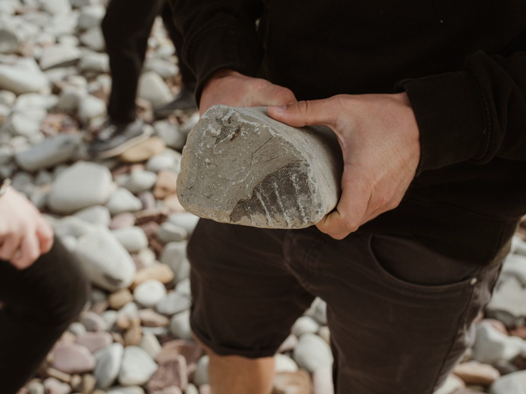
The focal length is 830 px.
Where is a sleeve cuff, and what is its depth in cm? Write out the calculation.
Location: (448, 118)
Edge pixels: (436, 75), (460, 162)
Size in pixels = √((460 − 436)² + (162 − 75)²) = 90 px
Real size ≈ 7.2 cm
Depth = focal length × real size / size in pixels = 830 × 7.2 / 90 = 66.4 cm
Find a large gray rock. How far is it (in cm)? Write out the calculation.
Location: (259, 170)
Edge pixels: (182, 160), (339, 179)
Size in pixels = √((339 − 182)² + (179 − 160)²) = 158 px
Real size ≈ 12.4 cm
Depth = focal length × real size / size in pixels = 830 × 12.4 / 158 = 65.1 cm
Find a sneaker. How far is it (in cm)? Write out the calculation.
Location: (118, 138)
Edge pixels: (87, 150), (149, 128)
Size in pixels = √((149 − 87)² + (150 − 128)²) = 66 px
Real size ≈ 14.2 cm
Depth = focal length × real size / size in pixels = 830 × 14.2 / 66 = 178.6 cm
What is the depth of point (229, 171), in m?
0.65
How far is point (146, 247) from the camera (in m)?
1.57
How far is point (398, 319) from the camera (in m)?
0.78
